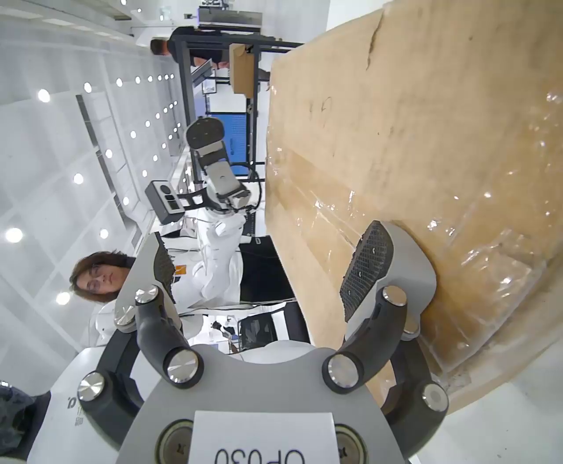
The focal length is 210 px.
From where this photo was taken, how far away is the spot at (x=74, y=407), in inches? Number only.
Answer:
13.1
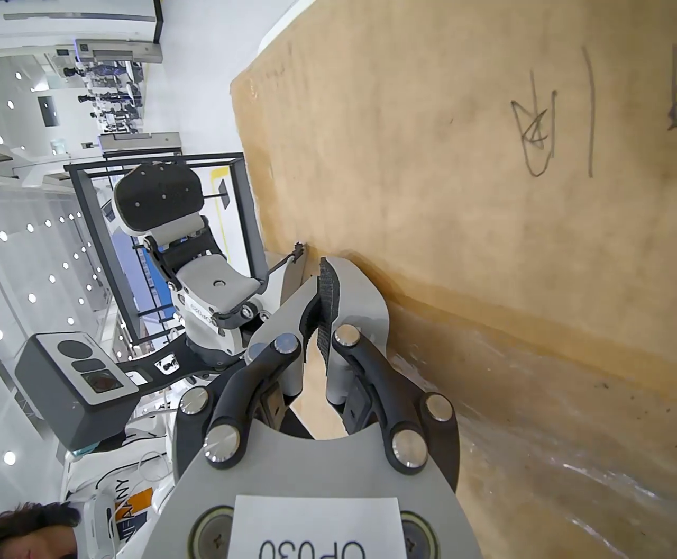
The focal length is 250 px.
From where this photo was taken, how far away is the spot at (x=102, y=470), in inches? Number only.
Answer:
26.0
